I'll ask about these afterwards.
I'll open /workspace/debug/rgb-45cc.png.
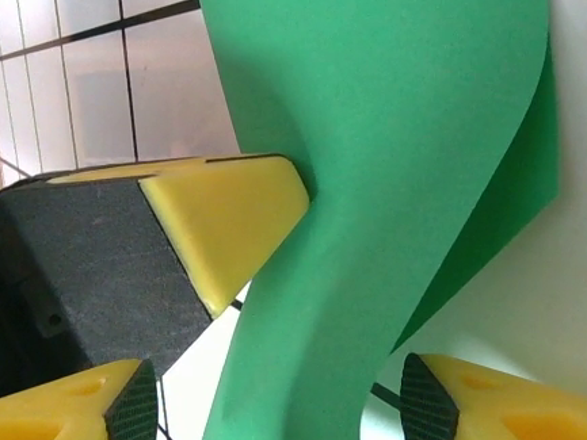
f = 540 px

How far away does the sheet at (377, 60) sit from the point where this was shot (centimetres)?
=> It's about 11.1 cm away.
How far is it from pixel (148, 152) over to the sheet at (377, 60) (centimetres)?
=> Estimated: 13.6 cm.
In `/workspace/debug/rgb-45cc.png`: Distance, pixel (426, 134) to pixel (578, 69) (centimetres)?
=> They're about 3.1 cm apart.
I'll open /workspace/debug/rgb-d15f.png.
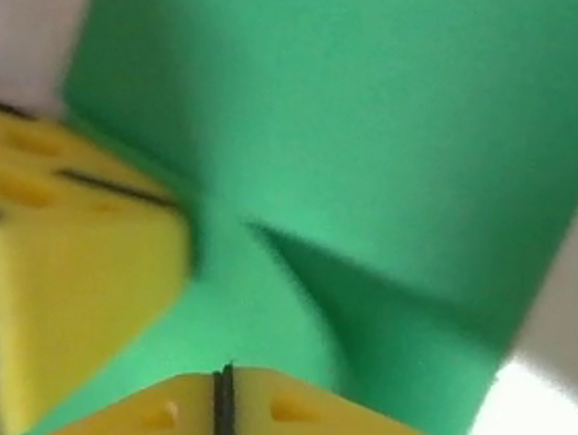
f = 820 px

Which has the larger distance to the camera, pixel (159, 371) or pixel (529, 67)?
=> Pixel (159, 371) sits farther back.
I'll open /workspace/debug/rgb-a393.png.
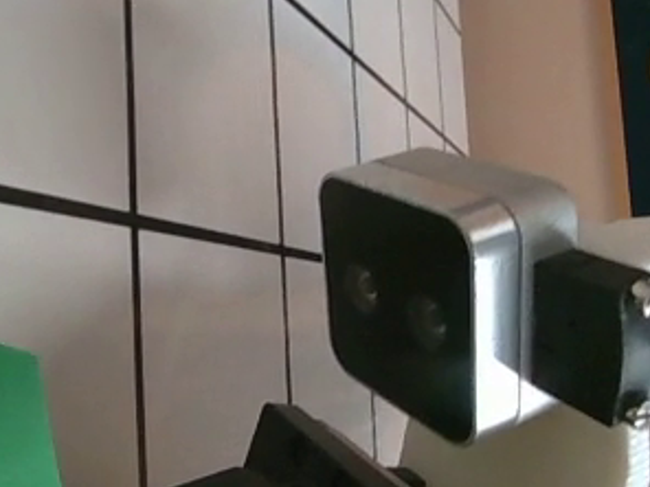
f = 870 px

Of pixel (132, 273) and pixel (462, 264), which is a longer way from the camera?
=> Pixel (132, 273) is deeper.
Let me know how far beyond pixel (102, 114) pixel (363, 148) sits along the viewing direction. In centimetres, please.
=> Looks like 21.5 cm.
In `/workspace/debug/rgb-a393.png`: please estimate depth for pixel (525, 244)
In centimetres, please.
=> The depth is 13.7 cm.
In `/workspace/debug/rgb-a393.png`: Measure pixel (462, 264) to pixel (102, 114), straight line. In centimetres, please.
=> I'd say 11.0 cm.
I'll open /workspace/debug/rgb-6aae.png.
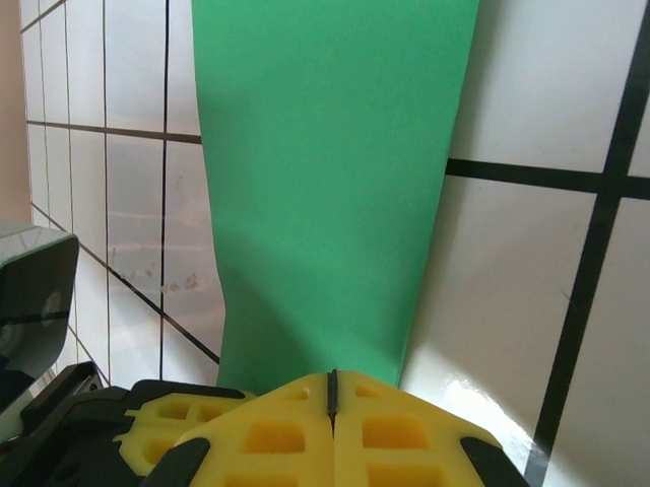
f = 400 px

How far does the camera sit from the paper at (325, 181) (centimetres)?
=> 12.9 cm from the camera.
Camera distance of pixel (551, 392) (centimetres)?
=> Looks like 8.5 cm.
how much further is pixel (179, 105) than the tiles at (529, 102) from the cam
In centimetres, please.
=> 11.1 cm.
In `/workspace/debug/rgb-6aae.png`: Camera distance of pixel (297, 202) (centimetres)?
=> Depth: 13.9 cm.
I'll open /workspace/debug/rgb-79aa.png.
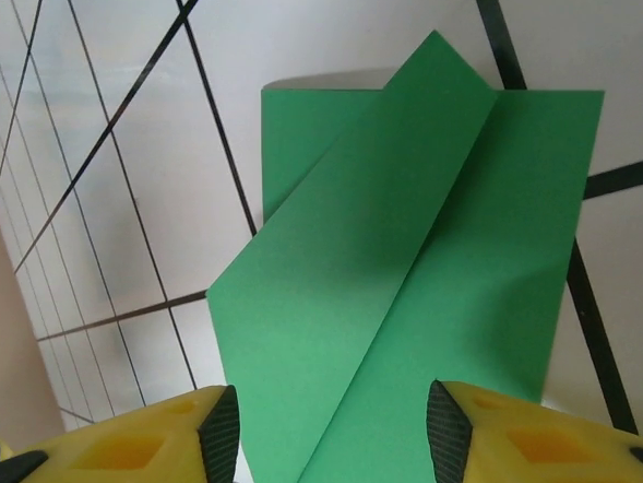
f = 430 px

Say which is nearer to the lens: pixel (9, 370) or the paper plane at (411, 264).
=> The paper plane at (411, 264) is nearer.
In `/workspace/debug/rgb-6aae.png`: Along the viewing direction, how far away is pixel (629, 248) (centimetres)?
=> It's 7.4 cm away.
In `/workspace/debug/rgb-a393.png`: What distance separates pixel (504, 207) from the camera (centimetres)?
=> It's roughly 13.6 cm from the lens.
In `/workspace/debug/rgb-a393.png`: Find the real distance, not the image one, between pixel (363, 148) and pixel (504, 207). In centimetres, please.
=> It comes to 29.0 cm.
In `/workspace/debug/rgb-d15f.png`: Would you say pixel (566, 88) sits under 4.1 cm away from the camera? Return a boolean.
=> false
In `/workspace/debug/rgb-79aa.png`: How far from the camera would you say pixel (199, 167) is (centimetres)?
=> Somewhere near 17.4 cm.
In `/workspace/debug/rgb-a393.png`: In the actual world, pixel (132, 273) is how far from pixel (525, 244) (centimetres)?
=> Just about 11.2 cm.
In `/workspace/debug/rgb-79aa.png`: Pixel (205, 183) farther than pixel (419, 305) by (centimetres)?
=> About 6.4 cm.
